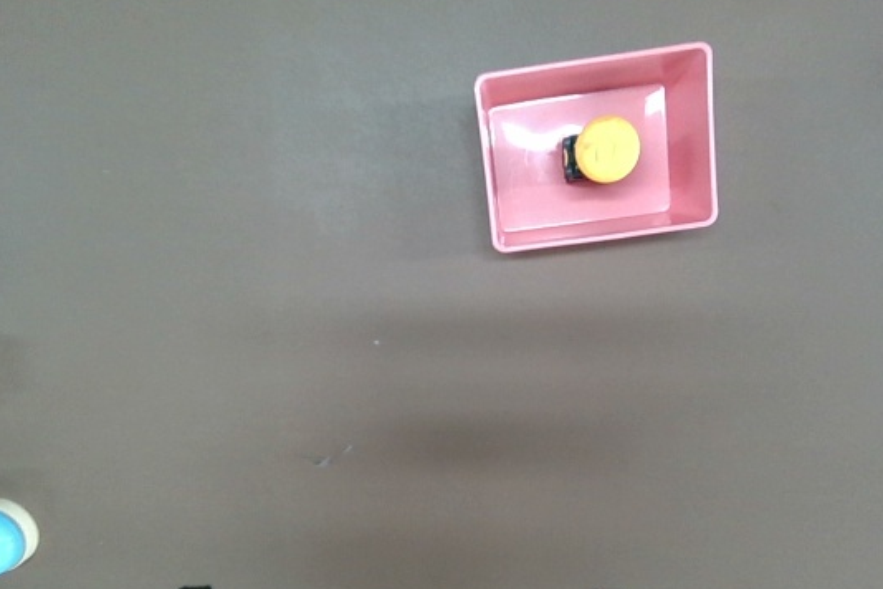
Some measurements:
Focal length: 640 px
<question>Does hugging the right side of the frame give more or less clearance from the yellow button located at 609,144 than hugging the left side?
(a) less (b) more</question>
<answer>(a)</answer>
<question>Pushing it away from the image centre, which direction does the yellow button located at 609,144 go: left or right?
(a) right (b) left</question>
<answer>(a)</answer>
